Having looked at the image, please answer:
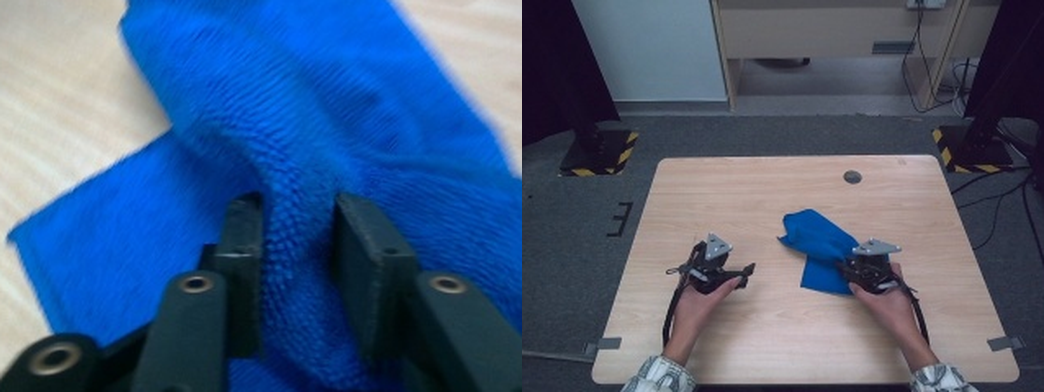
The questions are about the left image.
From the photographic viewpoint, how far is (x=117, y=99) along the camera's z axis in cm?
17.5

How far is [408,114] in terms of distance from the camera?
0.138 meters

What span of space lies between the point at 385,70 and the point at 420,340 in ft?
0.390

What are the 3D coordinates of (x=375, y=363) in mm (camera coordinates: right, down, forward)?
(23, 33, 75)

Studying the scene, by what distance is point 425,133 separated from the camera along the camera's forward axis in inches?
5.21

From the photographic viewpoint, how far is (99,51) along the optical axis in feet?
0.650

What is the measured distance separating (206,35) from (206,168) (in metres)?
0.045

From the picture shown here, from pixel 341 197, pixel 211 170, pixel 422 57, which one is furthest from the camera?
pixel 422 57

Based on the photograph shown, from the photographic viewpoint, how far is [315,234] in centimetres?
9.4

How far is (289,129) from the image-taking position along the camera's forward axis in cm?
10.2

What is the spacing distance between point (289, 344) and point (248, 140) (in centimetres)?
5.1

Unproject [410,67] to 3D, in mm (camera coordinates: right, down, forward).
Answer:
(62, -54, 156)

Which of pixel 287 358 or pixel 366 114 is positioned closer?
pixel 287 358

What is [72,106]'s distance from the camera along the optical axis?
0.175 meters

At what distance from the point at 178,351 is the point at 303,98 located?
0.090 meters

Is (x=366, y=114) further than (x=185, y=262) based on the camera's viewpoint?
Yes

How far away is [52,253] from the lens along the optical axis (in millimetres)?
115

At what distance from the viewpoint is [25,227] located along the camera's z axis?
138 millimetres

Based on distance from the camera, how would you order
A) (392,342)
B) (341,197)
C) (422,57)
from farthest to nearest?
1. (422,57)
2. (341,197)
3. (392,342)

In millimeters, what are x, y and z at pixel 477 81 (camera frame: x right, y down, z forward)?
(94, -50, 163)

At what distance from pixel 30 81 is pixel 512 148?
21.8 cm

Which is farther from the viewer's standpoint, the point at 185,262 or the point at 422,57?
the point at 422,57

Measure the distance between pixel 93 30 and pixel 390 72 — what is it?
16.2cm
